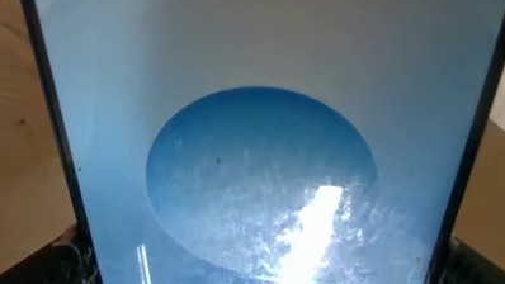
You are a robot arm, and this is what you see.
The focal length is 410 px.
Operator: distance from camera to the phone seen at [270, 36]?
Robot: 6.6 centimeters from the camera.
Operator: Sideways and up-down adjustment to point the claw at the phone?
Robot: About 0.2 centimeters to the right and 5.4 centimeters up.
